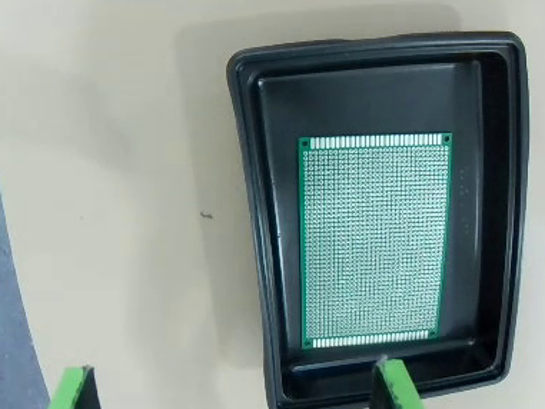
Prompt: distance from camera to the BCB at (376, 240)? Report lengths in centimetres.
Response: 26.8 centimeters

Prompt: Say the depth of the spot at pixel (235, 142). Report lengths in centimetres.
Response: 25.1 centimeters

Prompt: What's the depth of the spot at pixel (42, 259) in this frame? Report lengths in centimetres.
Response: 26.4 centimeters

